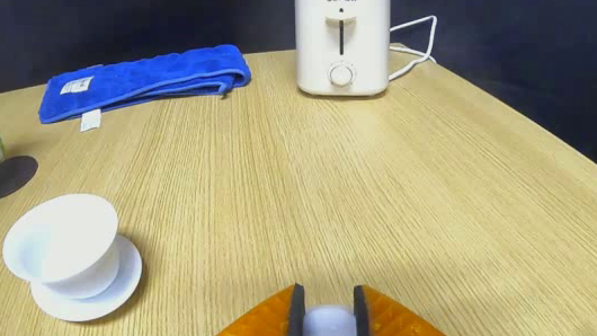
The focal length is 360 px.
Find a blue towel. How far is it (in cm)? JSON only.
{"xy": [203, 71], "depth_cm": 52.5}
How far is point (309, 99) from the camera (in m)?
0.495
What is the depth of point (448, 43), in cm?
75.0
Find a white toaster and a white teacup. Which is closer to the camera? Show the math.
White toaster: at (344, 9), depth ≈ 42.6 cm
White teacup: at (58, 249), depth ≈ 17.5 cm
Comparison: 17.5 < 42.6
Answer: white teacup
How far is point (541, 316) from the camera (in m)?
0.159
